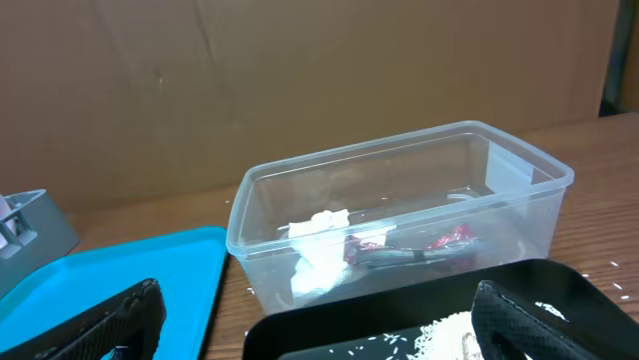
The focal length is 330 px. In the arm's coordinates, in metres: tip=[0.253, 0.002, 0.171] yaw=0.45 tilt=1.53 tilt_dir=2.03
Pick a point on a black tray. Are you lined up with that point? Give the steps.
Black tray: pixel (298, 334)
Spot straight below the gripper: below the picture
Offset right in the picture ≈ -0.050 m
Offset up in the picture ≈ 0.119 m
Picture right, in the arm's axes = (cos(yaw), sin(yaw)) = (cos(0.45), sin(0.45)) = (0.900, 0.435)
Picture up, in the arm's axes = (-sin(yaw), cos(yaw)) = (-0.435, 0.900)
Move = offset right × picture right + offset up × picture up = -0.050 × (0.900, 0.435) + 0.119 × (-0.435, 0.900) = (-0.097, 0.085) m
New position = tip + move = (0.253, 0.002) + (-0.097, 0.085) = (0.156, 0.087) m
Distance to move = √((-0.097)² + 0.085²) = 0.129 m
Lined up (within 0.02 m)? 0.129 ≥ 0.02, so no
